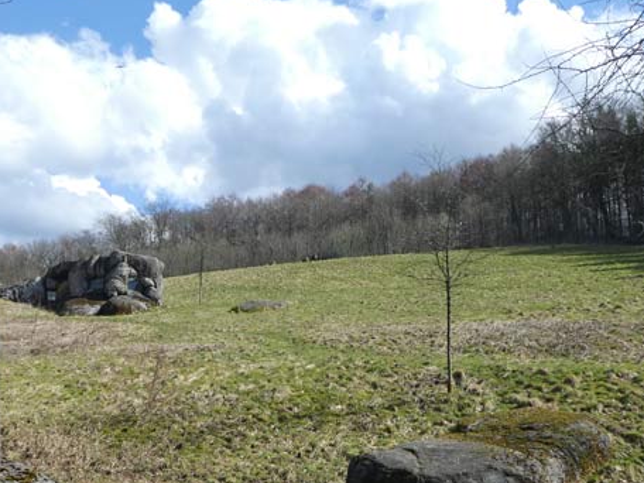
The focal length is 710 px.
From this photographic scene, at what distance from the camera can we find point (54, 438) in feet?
53.2

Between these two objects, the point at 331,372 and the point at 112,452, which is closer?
the point at 112,452

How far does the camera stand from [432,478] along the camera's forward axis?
11023 millimetres

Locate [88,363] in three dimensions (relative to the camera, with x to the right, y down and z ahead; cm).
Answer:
(-780, 408, 2309)

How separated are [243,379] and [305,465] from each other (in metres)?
6.34

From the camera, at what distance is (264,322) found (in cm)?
3133

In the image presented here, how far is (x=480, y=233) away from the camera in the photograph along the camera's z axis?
60863 millimetres

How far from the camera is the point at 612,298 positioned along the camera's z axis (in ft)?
101

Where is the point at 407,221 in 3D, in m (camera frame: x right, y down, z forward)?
(8.69, -2.01, 73.30)

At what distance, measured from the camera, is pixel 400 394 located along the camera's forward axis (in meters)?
18.6

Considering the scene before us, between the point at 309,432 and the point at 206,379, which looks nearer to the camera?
the point at 309,432

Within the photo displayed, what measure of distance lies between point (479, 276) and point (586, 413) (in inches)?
1082

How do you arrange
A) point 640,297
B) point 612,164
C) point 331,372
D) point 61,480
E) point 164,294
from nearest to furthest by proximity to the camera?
point 612,164
point 61,480
point 331,372
point 640,297
point 164,294

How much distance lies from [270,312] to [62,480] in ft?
67.8

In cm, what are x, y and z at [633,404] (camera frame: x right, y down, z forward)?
(697, 368, 1604)

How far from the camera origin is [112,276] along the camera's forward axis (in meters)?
38.7

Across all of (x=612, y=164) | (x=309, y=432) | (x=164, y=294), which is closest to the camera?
(x=612, y=164)

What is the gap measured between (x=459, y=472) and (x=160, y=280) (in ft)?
103

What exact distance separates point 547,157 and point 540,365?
56.4ft

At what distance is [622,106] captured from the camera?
3768 mm

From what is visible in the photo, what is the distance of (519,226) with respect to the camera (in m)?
65.8

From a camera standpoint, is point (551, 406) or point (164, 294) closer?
point (551, 406)

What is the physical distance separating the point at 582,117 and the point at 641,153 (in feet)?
1.36
